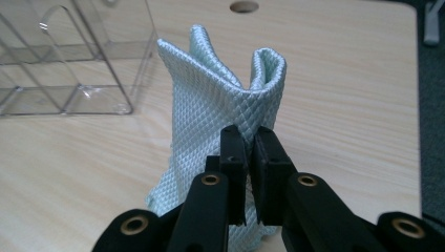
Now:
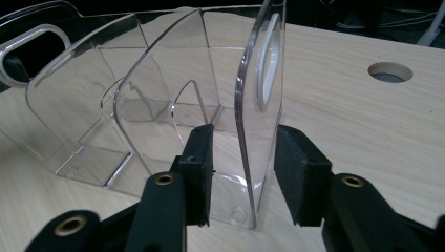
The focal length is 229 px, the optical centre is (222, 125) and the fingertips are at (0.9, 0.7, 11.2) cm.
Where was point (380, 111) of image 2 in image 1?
[232, 33]
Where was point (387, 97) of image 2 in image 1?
[239, 23]
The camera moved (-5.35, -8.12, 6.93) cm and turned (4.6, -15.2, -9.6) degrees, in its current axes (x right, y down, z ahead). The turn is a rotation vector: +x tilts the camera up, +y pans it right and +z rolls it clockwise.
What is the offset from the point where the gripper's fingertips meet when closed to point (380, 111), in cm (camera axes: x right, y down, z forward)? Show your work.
Match in image 1: (232, 33)
Lens distortion: small
Corrected for the turn = (232, 33) rotated by (-4.6, 15.2, 9.6) degrees = (308, 57)
Disparity in x = 308 - 380 = -72 px
Pixels from centre = 308 - 222 = 86 px
Depth = (focal length · move right - pixels from centre · move ahead) / disparity = (229 · (-5.35) - 86 · 6.93) / (-72) = (-1225.15 - 595.98) / (-72) = -1821.13 / (-72) = 25.3 cm
Right of the camera ≈ 17.6 cm
Down from the camera ≈ -1.6 cm
From the fingertips = (right, down, depth) - fingertips = (17.6, -1.6, 25.3) - (0.9, 0.7, 11.2) = (16.7, -2.3, 14.1) cm
Between the fingers? no
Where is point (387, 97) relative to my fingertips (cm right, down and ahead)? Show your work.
Match in image 1: (239, 23)
Lens distortion: small
Corrected for the turn = (239, 23) rotated by (-4.6, 15.2, 9.6) degrees = (317, 48)
Disparity in x = 317 - 387 = -70 px
Pixels from centre = 317 - 222 = 95 px
Depth = (focal length · move right - pixels from centre · move ahead) / disparity = (229 · (-5.35) - 95 · 6.93) / (-70) = (-1225.15 - 658.35) / (-70) = -1883.5 / (-70) = 26.9 cm
Right of the camera ≈ 19.6 cm
Down from the camera ≈ -3.4 cm
From the fingertips = (right, down, depth) - fingertips = (19.6, -3.4, 26.9) - (0.9, 0.7, 11.2) = (18.7, -4.1, 15.7) cm
Between the fingers? no
